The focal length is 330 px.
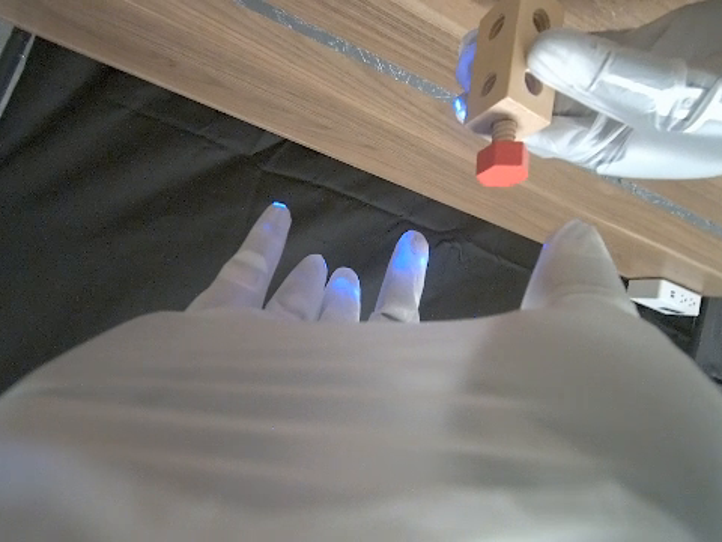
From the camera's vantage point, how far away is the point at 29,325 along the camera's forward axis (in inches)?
18.94

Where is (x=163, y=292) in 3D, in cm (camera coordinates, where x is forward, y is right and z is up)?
(53.5, -32.2, -3.3)

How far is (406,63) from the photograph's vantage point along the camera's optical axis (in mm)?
369

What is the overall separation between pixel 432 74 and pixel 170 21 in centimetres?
31.1

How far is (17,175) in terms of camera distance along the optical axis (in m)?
0.49

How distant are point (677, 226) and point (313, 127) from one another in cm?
59.9

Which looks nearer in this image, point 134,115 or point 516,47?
point 516,47

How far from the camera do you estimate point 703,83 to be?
14.2cm

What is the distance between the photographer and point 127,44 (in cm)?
45.9

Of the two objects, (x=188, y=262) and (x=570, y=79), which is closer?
(x=570, y=79)

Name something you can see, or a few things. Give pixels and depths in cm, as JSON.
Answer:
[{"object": "block", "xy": [510, 54], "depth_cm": 15.9}]

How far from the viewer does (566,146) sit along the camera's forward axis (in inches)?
7.86

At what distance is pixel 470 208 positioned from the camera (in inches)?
27.25

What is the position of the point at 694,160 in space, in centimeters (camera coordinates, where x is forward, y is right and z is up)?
(17.5, 16.9, 5.2)

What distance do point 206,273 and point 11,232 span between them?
10.70 inches

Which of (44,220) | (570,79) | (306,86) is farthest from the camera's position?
(44,220)

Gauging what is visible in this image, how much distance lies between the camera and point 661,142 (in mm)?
174

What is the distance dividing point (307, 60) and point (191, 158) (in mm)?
275
